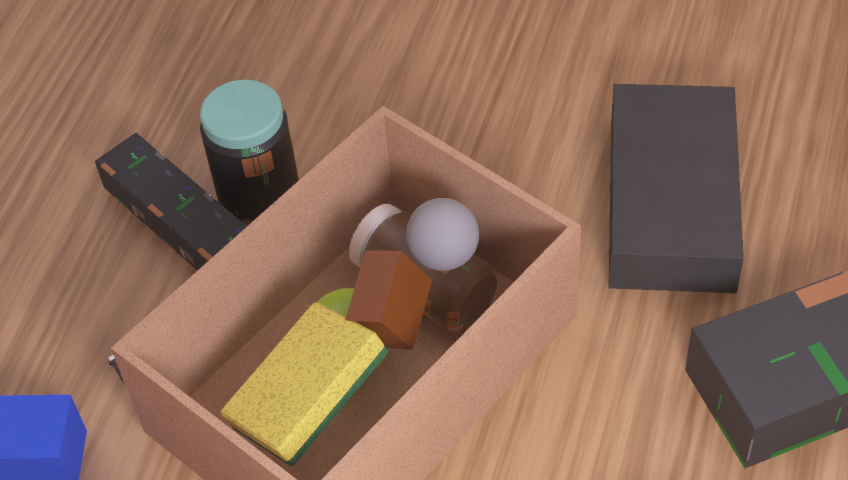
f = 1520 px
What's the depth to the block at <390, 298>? approximately 1.1 metres
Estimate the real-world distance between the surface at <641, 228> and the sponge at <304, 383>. approximately 0.3 metres
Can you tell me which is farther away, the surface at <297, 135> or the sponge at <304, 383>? the surface at <297, 135>
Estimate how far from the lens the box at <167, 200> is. approximately 1.3 metres
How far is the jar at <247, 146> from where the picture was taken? approximately 1.2 metres
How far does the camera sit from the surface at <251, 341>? approximately 1.2 metres
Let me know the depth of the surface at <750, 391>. approximately 1.1 metres
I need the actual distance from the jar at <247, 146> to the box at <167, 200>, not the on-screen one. approximately 0.1 metres
